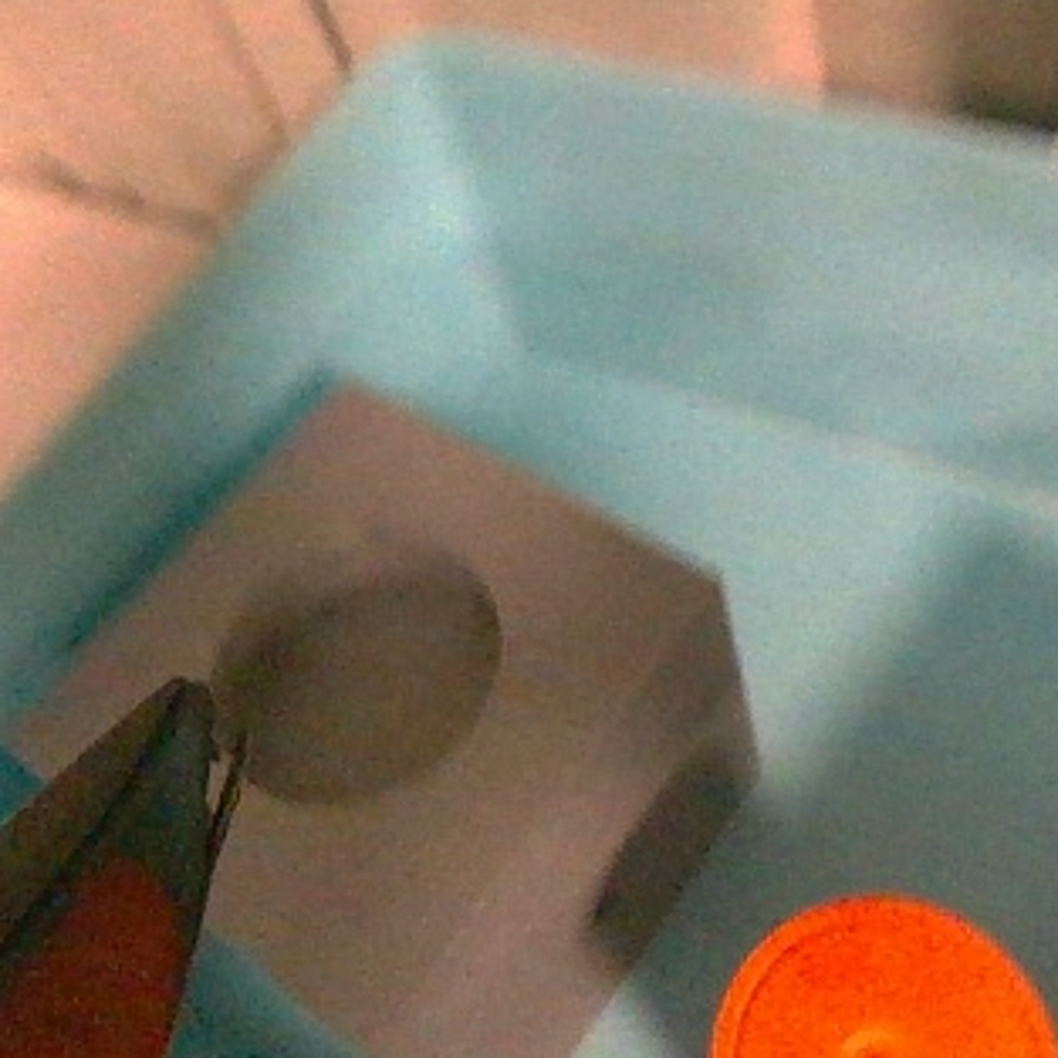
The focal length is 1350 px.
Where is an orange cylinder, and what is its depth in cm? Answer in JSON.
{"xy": [894, 1052], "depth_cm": 17.3}
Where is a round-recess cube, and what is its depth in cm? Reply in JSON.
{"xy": [387, 745], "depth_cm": 21.3}
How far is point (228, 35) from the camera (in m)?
0.33
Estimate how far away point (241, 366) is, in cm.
26.8
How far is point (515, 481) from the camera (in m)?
0.24
